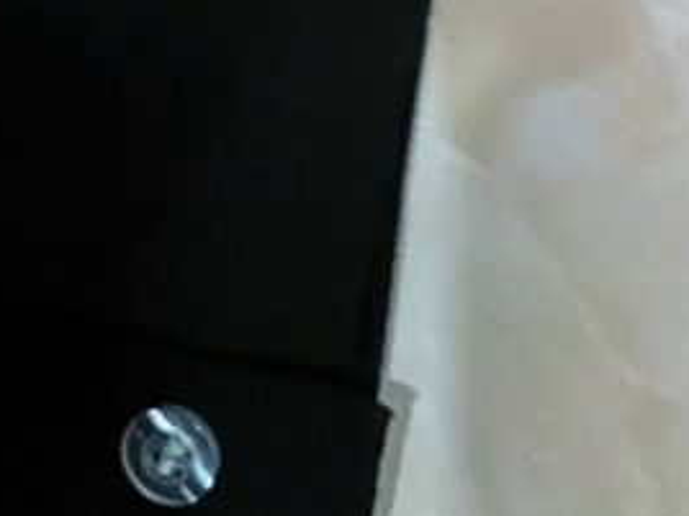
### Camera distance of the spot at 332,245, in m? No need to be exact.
Looks like 0.10 m.

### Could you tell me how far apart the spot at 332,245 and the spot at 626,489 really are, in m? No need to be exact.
About 0.04 m apart.

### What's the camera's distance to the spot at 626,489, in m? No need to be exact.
Approximately 0.09 m.

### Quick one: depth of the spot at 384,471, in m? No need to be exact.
It's about 0.10 m away.

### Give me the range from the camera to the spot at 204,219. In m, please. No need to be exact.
Somewhere near 0.10 m.

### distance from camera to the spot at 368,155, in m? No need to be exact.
Somewhere near 0.10 m.

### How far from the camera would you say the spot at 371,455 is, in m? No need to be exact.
I'd estimate 0.09 m.

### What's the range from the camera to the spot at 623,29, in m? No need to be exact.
0.10 m.

